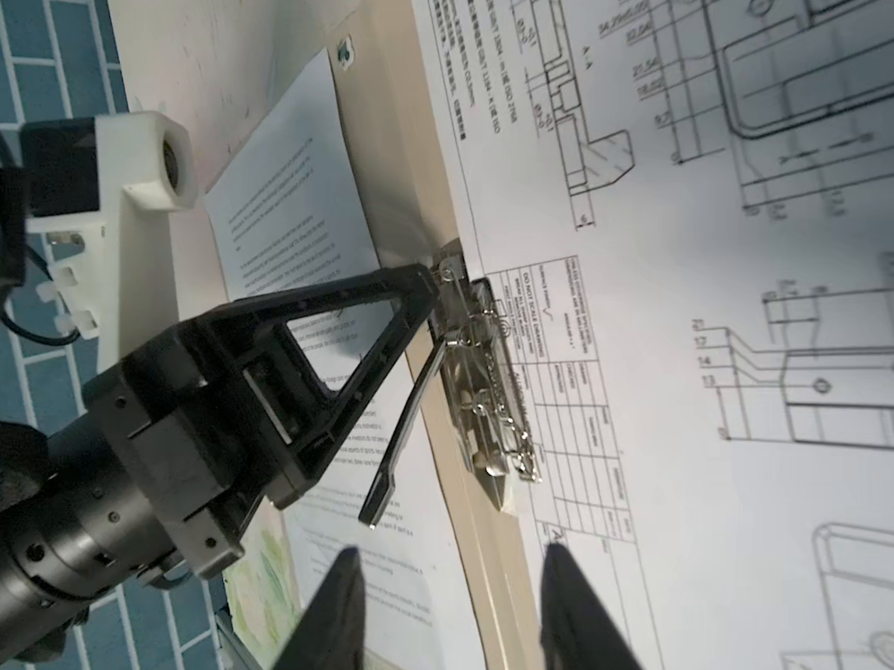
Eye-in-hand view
Operator: In the image from the wrist camera, what shift lines the gripper up on the drawing sheet near (799, 24), in meters? Answer in JSON. Use signs: + is right and down.
Robot: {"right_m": 0.079, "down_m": -0.081}
Operator: Please report the distance between the fingertips and the metal clip. Report lengths in meters. Answer in JSON.
Robot: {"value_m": 0.110}
Operator: Would a 0.1 m advance of the TCP along its approach vector fall short of the drawing sheet near (799, 24)? Answer in JSON.
Robot: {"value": false}
